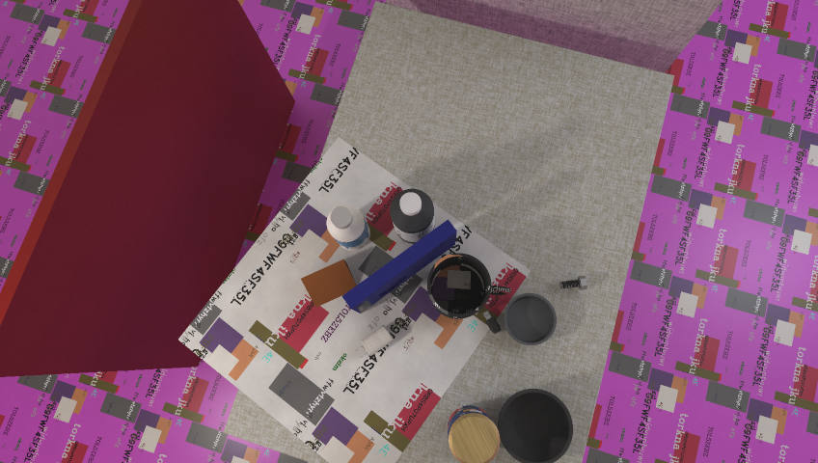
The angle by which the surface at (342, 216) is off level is 0°.
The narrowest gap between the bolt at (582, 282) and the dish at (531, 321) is 31 millimeters.
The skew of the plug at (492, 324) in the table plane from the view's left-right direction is 58°.
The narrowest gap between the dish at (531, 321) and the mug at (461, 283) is 13 millimeters.
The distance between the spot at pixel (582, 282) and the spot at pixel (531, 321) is 97 millimeters.
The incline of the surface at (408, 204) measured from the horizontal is 0°.
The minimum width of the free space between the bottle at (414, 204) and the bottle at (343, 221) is 40 millimeters.
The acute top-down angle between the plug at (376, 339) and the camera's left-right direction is 35°.
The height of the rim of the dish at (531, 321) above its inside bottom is 19 millimeters.
